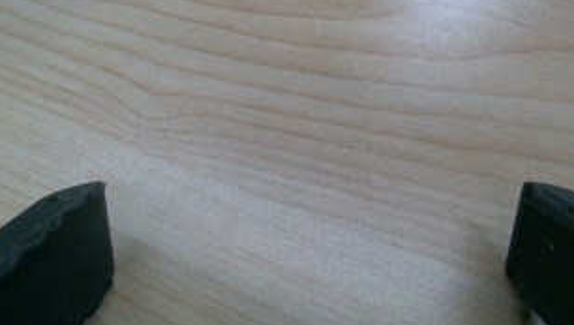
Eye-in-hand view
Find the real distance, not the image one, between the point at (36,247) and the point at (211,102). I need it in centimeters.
6.7 centimeters

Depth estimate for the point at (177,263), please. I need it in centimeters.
9.5 centimeters

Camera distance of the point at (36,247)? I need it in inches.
2.4 inches

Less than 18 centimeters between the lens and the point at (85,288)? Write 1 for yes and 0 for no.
1

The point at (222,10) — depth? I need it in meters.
0.136 meters

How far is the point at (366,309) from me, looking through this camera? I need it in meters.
0.092 meters

